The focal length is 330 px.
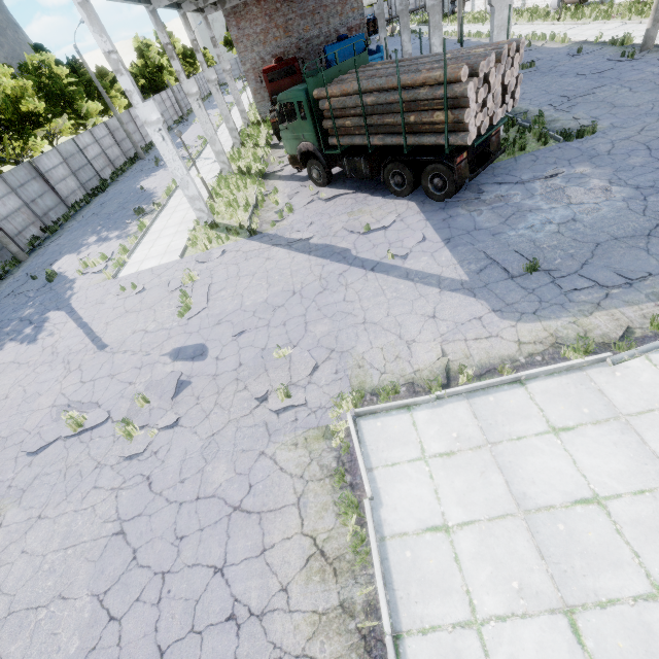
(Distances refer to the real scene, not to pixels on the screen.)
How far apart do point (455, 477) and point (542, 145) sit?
12.7 m

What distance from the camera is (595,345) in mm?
5902

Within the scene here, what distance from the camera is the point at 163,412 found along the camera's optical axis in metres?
7.59

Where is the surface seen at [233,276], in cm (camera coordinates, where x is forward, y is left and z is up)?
(1123, 328, 181)

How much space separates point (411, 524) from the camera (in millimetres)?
4723

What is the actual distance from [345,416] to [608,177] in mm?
10307

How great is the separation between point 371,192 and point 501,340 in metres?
8.85

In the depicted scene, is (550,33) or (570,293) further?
(550,33)

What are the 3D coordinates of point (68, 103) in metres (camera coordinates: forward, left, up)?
(30.69, 24.31, 21.05)

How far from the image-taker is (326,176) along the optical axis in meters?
14.1

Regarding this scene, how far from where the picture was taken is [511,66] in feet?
30.7

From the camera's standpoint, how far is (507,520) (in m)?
4.46

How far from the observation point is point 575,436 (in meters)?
4.97

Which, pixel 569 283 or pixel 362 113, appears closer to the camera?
pixel 569 283

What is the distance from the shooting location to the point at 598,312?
21.0 ft

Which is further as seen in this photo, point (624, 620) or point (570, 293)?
point (570, 293)

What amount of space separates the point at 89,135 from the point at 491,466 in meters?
38.2

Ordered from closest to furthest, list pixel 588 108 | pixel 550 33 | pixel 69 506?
pixel 69 506
pixel 588 108
pixel 550 33

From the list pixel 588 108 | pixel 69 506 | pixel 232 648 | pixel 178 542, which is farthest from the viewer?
pixel 588 108

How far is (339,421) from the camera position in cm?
621

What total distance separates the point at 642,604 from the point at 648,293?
539cm

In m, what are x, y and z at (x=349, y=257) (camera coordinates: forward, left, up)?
(10.11, -0.62, 2.20)

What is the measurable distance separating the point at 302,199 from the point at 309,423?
1110cm
